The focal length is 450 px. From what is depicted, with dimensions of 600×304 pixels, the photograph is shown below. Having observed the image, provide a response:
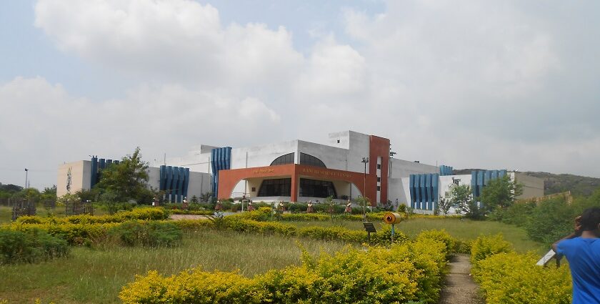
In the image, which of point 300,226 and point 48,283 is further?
point 300,226

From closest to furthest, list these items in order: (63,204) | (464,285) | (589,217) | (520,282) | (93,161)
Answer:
(589,217) < (520,282) < (464,285) < (63,204) < (93,161)

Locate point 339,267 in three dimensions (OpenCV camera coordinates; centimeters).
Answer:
(47, 136, 536)

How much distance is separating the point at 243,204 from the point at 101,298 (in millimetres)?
31664

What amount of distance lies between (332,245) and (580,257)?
30.5ft

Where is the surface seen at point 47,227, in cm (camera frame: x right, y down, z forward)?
(-598, 178, 1070)

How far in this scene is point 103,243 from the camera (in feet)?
33.8

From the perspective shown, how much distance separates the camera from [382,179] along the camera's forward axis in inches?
2122

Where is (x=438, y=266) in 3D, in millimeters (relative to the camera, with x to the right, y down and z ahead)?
(2384, 1961, 7758)

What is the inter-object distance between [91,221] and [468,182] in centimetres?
4226

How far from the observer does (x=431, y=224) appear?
2394cm

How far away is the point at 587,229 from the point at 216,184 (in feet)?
178

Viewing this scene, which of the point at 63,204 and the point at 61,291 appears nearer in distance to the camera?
the point at 61,291

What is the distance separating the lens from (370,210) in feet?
128

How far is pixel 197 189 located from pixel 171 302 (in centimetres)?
5287

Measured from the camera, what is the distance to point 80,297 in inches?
227

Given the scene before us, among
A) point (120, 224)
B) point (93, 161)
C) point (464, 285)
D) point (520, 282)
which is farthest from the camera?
point (93, 161)

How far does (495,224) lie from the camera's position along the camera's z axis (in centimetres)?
2034

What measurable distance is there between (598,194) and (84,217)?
14.0 m

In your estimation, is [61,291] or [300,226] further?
[300,226]

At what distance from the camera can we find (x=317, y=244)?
12.5 m

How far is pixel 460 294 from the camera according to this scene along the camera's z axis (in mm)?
7496

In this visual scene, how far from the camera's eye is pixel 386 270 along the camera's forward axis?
5492 mm
